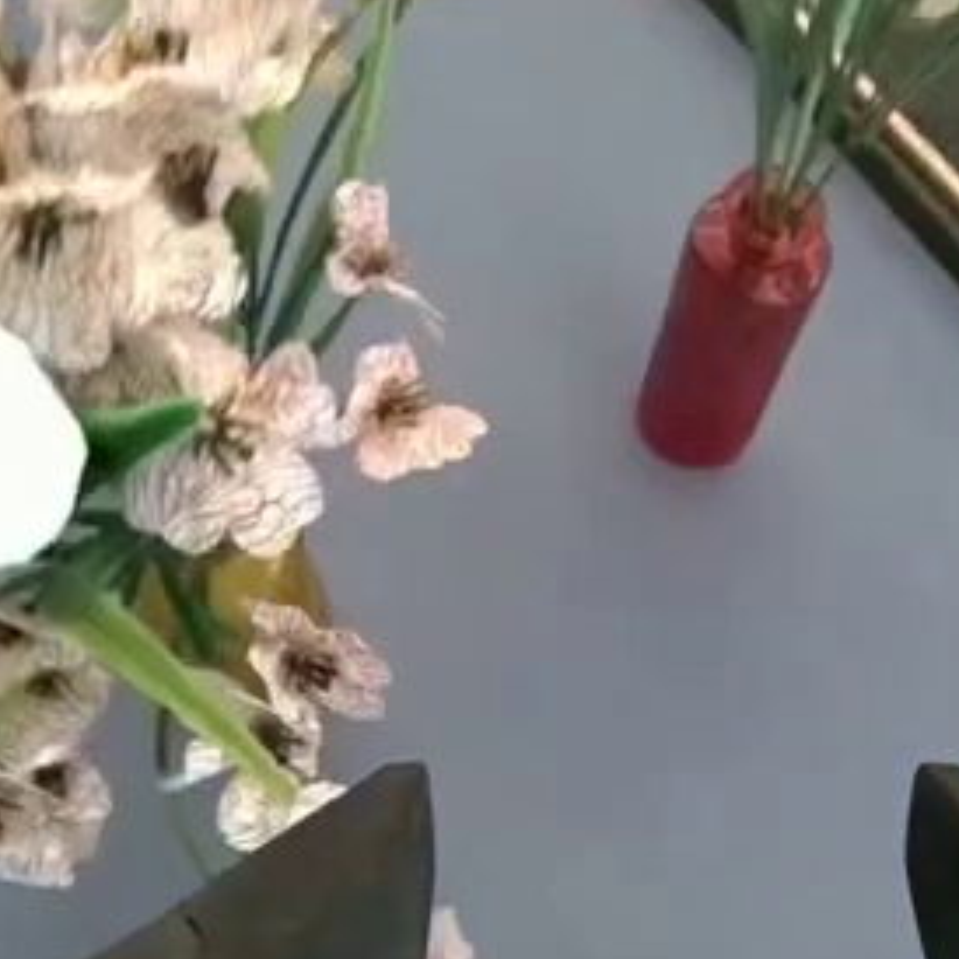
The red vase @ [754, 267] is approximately 4.7 centimeters in width.
